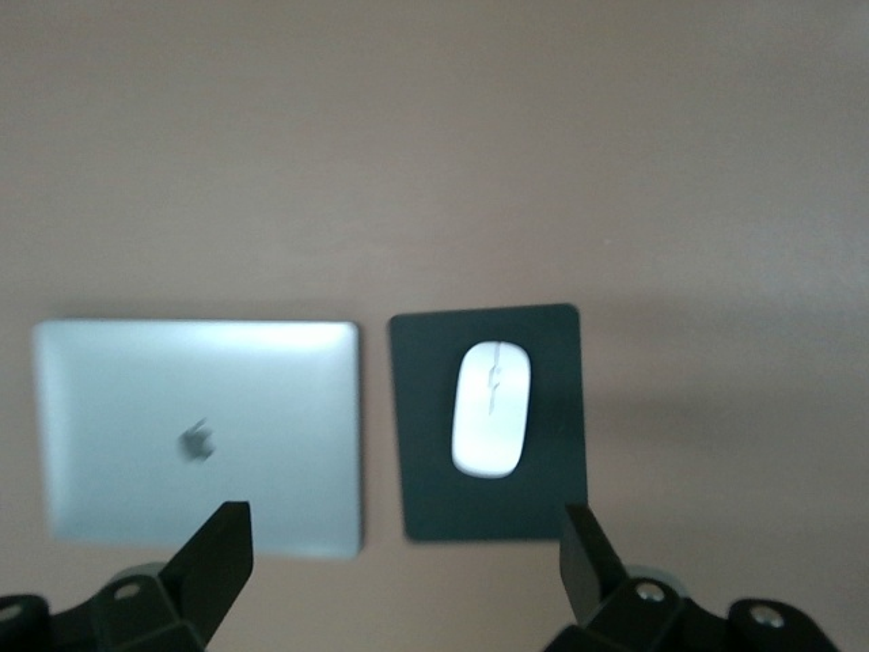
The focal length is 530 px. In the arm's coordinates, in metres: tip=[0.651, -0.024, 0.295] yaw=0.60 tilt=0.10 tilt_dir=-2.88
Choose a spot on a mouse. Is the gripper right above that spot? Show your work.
Mouse: pixel (489, 408)
Spot straight below the gripper: (459, 388)
Gap right in the image ≈ 0.025 m
Gap up in the image ≈ -0.016 m
Image right, in the arm's axes = (cos(yaw), sin(yaw)) = (cos(0.60), sin(0.60)) = (0.825, 0.565)
Image up, in the arm's axes = (-sin(yaw), cos(yaw)) = (-0.565, 0.825)
Move = gap right × image right + gap up × image up = 0.025 × (0.825, 0.565) + (-0.016) × (-0.565, 0.825) = (0.030, 0.001) m
Goal = tip + move = (0.651, -0.024) + (0.030, 0.001) = (0.681, -0.023) m
Length of the move = √(0.030² + 0.001²) = 0.030 m
Lined up (within 0.02 m)? 0.030 ≥ 0.02, so no
